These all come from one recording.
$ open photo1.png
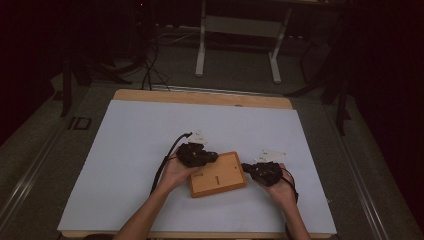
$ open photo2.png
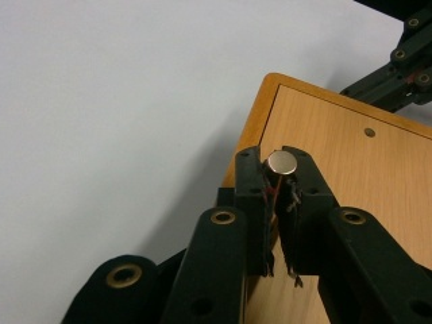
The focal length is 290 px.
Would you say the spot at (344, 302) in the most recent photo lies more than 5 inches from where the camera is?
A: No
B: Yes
A
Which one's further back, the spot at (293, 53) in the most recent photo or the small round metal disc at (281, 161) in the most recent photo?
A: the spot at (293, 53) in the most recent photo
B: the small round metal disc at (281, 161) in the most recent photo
A
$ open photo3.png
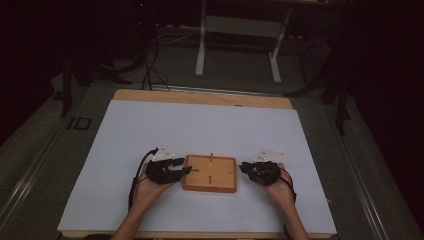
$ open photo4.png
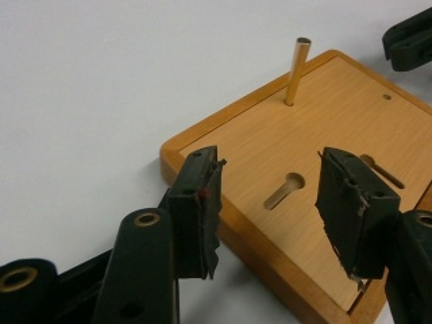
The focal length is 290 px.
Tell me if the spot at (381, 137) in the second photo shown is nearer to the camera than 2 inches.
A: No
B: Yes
A
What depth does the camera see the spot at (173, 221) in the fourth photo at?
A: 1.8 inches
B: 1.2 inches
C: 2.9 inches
C
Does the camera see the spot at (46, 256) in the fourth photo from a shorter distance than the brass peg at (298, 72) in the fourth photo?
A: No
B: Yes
B
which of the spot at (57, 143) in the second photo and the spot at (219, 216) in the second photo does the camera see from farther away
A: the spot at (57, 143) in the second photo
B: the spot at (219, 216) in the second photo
A
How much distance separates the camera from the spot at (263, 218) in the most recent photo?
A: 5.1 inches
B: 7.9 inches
A
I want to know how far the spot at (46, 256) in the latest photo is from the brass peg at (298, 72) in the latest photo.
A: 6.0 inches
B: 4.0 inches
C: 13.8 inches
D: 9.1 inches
A
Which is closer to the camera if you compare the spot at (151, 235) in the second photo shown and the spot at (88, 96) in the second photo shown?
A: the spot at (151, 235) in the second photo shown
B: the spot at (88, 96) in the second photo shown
A
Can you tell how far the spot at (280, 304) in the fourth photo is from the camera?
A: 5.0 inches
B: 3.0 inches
A
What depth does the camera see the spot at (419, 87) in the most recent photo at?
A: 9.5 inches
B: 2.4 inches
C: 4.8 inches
A
